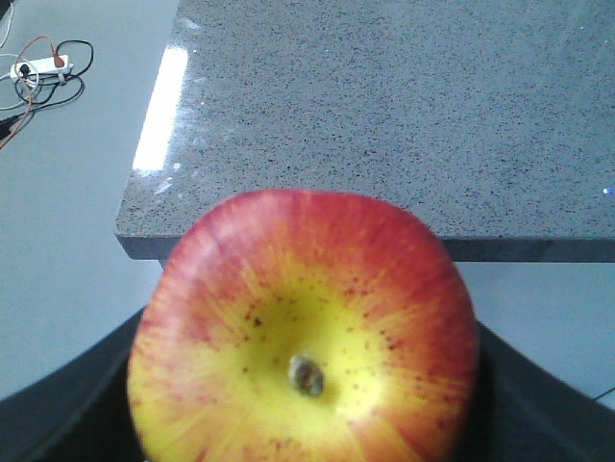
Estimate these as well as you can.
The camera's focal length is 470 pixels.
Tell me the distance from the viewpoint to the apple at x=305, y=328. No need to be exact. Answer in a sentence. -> From where the picture was taken, the apple at x=305, y=328 is about 83 mm away.
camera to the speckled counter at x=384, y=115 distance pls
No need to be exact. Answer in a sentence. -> The scene depth at the speckled counter at x=384, y=115 is 474 mm.
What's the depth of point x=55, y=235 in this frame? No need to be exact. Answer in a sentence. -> The camera sees point x=55, y=235 at a depth of 1422 mm.
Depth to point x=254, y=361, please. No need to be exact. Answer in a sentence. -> The scene depth at point x=254, y=361 is 80 mm.
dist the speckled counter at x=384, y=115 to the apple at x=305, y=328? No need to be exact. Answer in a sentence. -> The speckled counter at x=384, y=115 and the apple at x=305, y=328 sit about 416 mm from each other.
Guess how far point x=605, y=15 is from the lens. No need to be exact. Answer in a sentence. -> The distance from the camera to point x=605, y=15 comes out to 565 mm.
